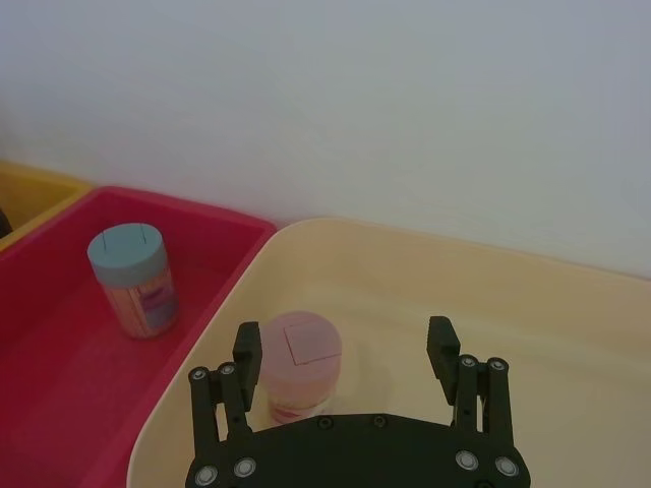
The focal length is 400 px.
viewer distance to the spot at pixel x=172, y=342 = 31.3cm
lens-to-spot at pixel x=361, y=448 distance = 10.4cm
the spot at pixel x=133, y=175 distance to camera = 36.4cm
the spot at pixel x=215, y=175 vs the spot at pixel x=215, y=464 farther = the spot at pixel x=215, y=175
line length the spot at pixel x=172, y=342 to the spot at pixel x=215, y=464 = 23.2cm
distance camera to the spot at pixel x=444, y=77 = 24.7cm
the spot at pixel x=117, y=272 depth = 26.6cm
